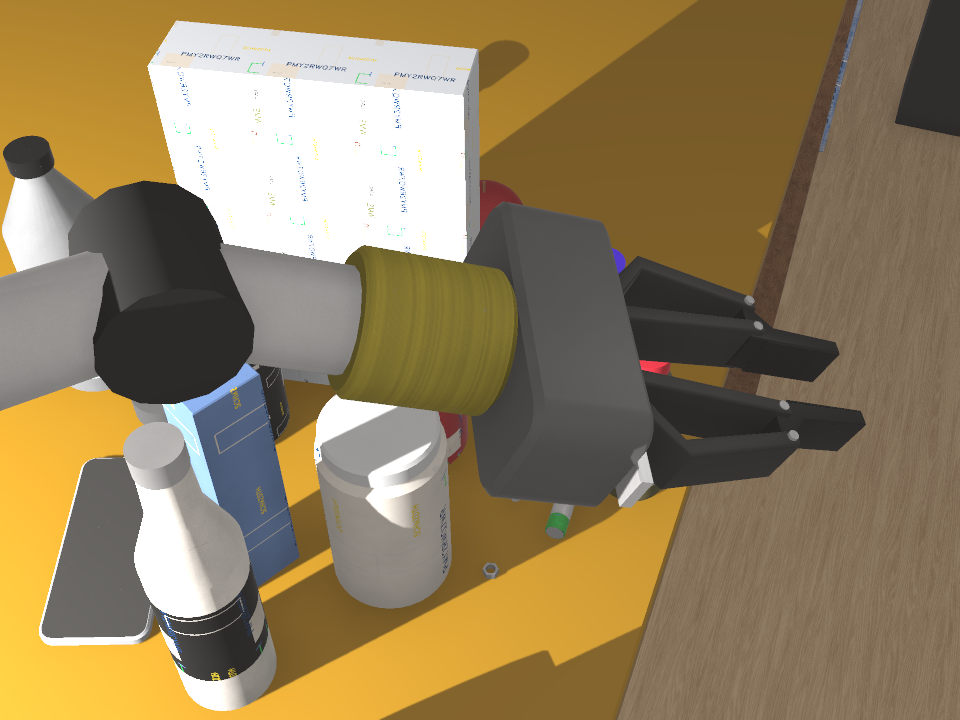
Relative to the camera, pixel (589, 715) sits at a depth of 734 mm.
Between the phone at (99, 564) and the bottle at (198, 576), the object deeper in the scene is the phone.
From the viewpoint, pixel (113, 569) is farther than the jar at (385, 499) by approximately 110 mm.
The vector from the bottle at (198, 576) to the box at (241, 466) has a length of 92 mm.
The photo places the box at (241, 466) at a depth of 708 mm.
